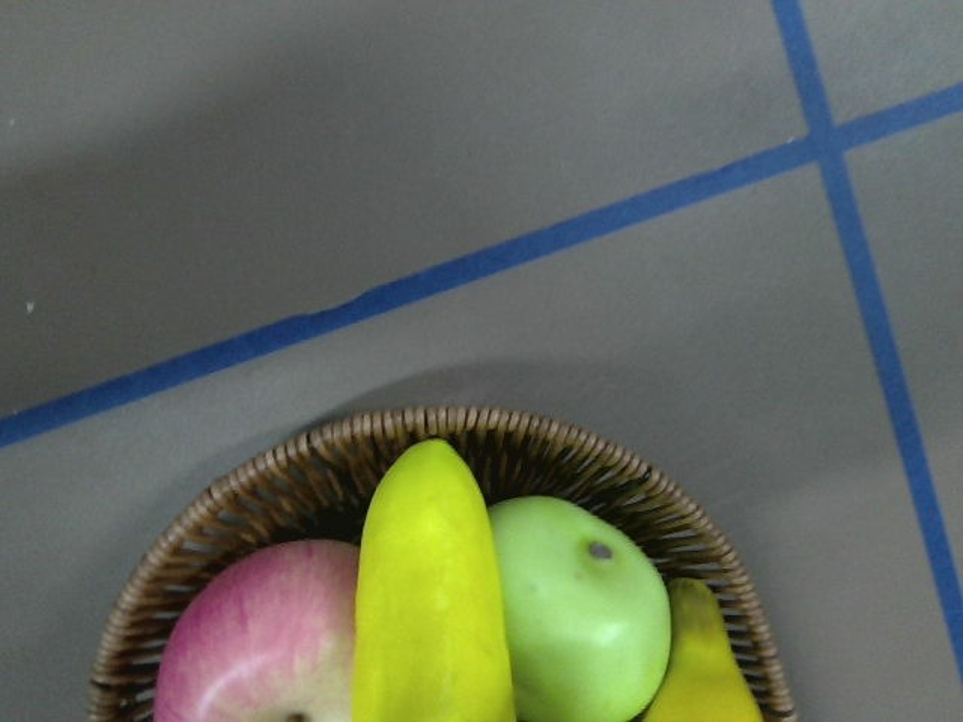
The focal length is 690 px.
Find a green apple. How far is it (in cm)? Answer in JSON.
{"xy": [587, 597], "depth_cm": 20.2}
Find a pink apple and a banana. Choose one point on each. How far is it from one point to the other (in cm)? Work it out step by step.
Pink apple: at (259, 650), depth ≈ 18.7 cm
Banana: at (429, 609), depth ≈ 17.7 cm
Offset across the image ≈ 4.9 cm
Depth offset = 18.7 − 17.7 = 1.0 cm
Total distance = √(offset across the image² + depth offset²) = √(4.9² + 1.0²) = 5.0 cm
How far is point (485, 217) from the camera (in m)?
0.252
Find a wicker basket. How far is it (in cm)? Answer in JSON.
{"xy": [309, 488], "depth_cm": 23.5}
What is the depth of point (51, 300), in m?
0.244
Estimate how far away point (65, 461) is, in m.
0.252
